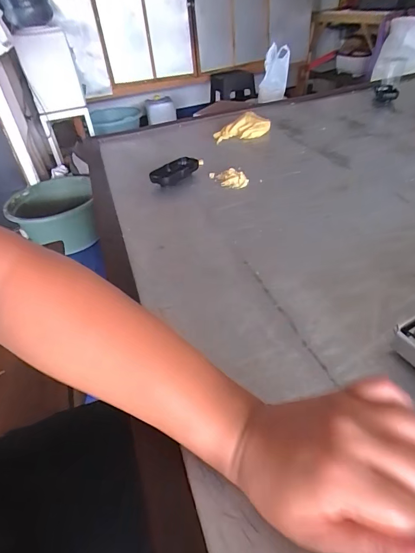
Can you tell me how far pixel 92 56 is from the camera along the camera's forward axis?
2.361m

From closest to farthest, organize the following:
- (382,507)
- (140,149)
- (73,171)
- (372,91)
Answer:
(382,507), (140,149), (372,91), (73,171)

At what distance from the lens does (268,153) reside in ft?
2.591

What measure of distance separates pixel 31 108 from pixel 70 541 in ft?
8.037

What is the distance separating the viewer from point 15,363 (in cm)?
70.5

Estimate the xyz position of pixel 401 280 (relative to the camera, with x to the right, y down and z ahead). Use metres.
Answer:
(0.238, 0.004, 0.420)

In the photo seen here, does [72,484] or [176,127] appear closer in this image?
[72,484]

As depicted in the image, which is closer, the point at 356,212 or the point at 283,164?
the point at 356,212

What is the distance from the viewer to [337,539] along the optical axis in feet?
0.629

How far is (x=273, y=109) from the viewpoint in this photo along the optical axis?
1061 mm

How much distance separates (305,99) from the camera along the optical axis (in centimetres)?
113.8

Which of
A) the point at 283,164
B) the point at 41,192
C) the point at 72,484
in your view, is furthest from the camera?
the point at 41,192

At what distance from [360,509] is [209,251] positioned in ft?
1.214

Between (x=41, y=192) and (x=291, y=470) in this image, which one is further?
(x=41, y=192)

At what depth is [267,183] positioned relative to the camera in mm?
675

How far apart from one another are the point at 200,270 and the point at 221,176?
0.959 feet

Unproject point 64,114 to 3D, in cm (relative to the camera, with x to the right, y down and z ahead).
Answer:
(-97.9, -111.3, 234.2)

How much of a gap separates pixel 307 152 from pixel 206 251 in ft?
1.334

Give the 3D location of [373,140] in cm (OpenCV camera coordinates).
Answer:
(37.1, -30.4, 76.3)

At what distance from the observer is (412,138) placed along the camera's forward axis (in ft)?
2.538

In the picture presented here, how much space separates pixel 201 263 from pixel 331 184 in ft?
1.033

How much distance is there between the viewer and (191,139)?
3.100ft

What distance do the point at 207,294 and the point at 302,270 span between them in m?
0.129
